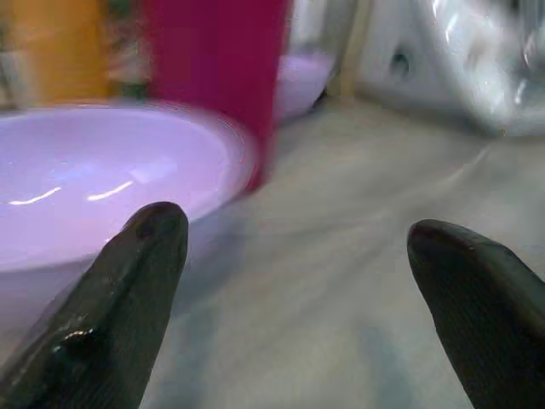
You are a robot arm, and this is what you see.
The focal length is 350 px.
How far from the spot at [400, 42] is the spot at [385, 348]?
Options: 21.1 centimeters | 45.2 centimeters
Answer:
45.2 centimeters
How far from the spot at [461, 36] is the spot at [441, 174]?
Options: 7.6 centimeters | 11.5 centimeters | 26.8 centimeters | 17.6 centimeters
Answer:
17.6 centimeters
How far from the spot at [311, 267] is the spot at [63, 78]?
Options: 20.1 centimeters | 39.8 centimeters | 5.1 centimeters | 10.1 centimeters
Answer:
20.1 centimeters
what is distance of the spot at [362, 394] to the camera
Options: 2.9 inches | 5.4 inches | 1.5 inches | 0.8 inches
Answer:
5.4 inches
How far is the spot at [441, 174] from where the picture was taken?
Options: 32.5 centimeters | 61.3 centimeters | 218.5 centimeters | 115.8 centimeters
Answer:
32.5 centimeters
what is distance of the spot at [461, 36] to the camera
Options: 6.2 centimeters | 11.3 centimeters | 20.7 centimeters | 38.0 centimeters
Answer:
38.0 centimeters
